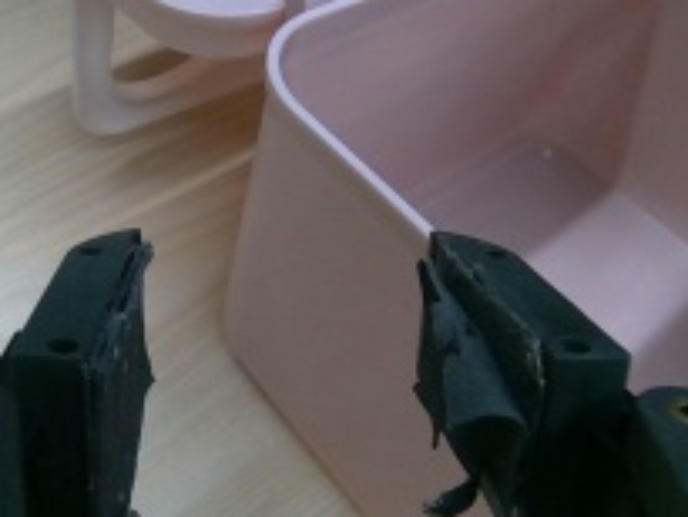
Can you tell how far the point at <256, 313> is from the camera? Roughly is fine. 229 mm
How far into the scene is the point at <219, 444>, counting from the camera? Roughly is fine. 244 mm
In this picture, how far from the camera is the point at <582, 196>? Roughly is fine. 358 mm
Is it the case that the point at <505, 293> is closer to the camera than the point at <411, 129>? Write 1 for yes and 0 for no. 1
